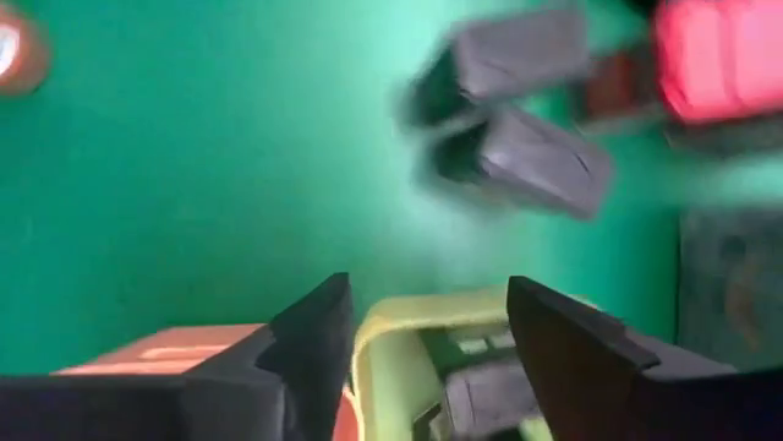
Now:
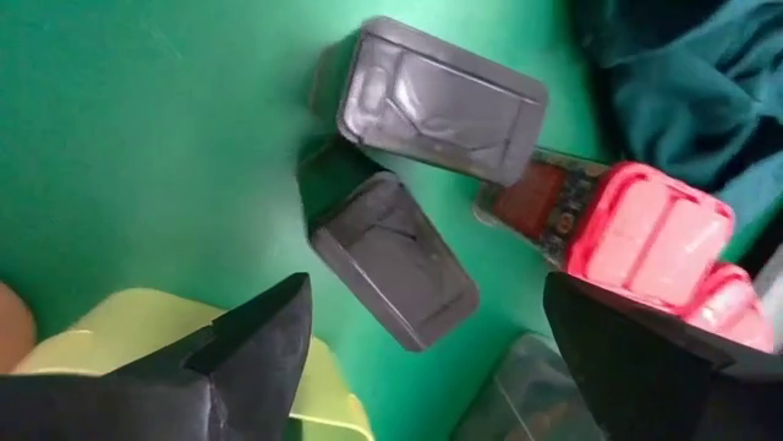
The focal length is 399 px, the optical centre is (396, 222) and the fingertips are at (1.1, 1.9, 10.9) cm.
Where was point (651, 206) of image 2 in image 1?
[706, 24]
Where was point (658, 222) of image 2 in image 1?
[722, 31]
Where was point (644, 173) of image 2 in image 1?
[683, 6]
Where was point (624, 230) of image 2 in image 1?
[696, 50]
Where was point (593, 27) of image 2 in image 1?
out of view
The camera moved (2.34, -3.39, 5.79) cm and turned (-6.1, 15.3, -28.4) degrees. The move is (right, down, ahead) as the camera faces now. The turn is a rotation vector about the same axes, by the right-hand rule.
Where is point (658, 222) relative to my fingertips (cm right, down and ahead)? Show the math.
Match in image 1: (722, 31)
Lens distortion: small
Without the rotation = (722, 31) rotated by (6.1, -15.3, 28.4) degrees = (633, 150)
Disparity in y = 150 - 222 = -72 px
Pixels from centre = 150 - 222 = -72 px
Depth = (focal length * move down - pixels from centre * move ahead) / disparity = (399 * (-3.39) - (-72) * 5.79) / (-72) = (-1352.61 - (-416.88)) / (-72) = -935.73 / (-72) = 13.0 cm
Right of the camera = (x - centre x) * depth / focal length = (658 - 396) * 13.0 / 399 = 8.5 cm
Down from the camera = (y - centre y) * depth / focal length = (222 - 222) * 13.0 / 399 = 0.0 cm
Offset = (right, down, depth) - fingertips = (8.5, 0.0, 13.0) - (1.1, 1.9, 10.9) = (7.4, -1.9, 2.1) cm
Is that point where the fingertips would close? no
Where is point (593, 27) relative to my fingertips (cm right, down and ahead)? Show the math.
Match in image 1: out of view, so can't triangulate
Depth: about 17.4 cm
Right of the camera = (x - centre x) * depth / focal length = (593 - 396) * 17.4 / 399 = 8.6 cm
Down from the camera = (y - centre y) * depth / focal length = (27 - 222) * 17.4 / 399 = -8.5 cm
Offset = (right, down, depth) - fingertips = (8.6, -8.5, 17.4) - (1.1, 1.9, 10.9) = (7.5, -10.4, 6.5) cm
Is that point where the fingertips would close? no
